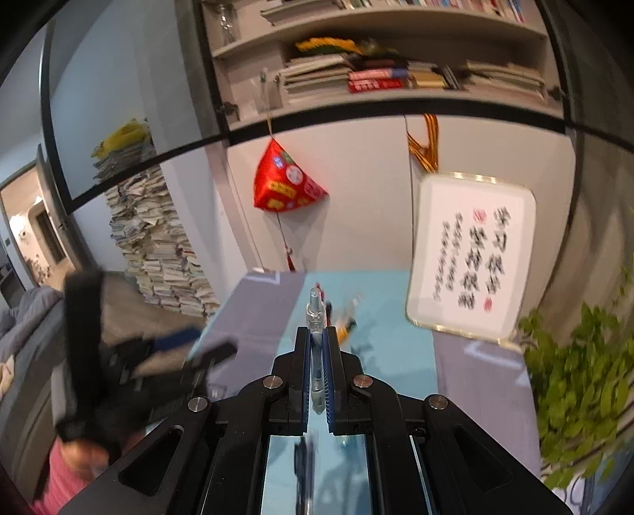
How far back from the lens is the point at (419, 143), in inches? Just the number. 19.6
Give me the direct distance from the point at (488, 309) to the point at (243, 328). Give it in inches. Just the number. 16.9
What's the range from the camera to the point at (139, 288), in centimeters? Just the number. 154.4
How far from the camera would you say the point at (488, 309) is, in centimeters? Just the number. 30.1
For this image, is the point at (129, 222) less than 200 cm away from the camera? Yes.
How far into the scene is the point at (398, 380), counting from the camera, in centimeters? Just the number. 30.3
